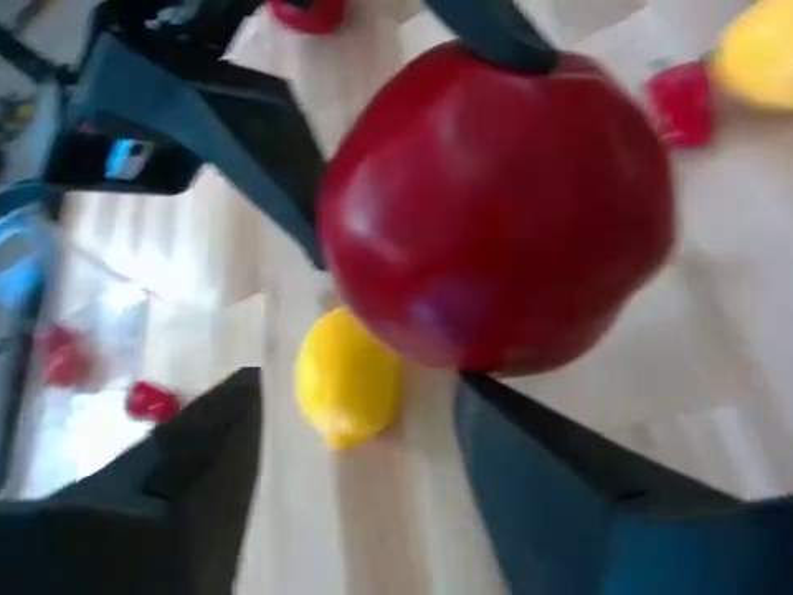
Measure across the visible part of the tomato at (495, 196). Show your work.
Physical size ~ 5.8 cm
Edge pixels: (387, 341), (594, 66)
Apparent size = sqrt((594 - 387)**2 + (341 - 66)**2) = 344 px
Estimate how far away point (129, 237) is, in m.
0.488
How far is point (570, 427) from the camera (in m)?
0.078
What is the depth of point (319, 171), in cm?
12.8
